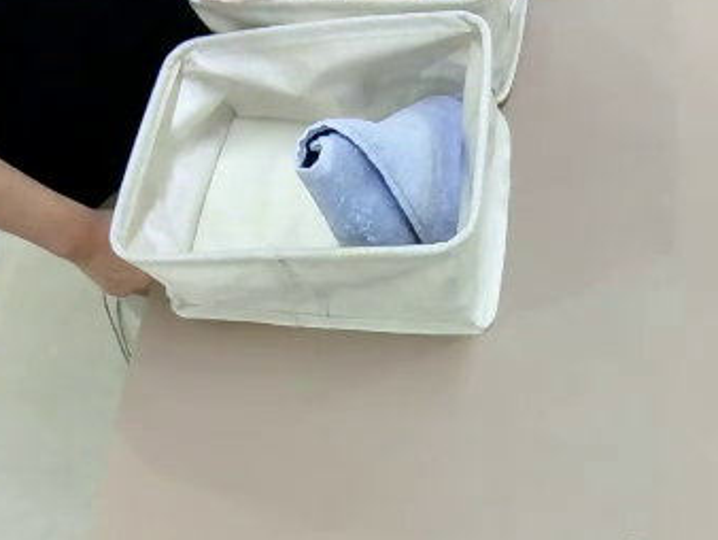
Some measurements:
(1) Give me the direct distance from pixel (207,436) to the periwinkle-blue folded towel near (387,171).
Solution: 26.5 cm
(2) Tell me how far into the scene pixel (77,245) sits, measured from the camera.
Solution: 73.9 cm
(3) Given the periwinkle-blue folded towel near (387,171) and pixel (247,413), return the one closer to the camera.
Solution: the periwinkle-blue folded towel near (387,171)
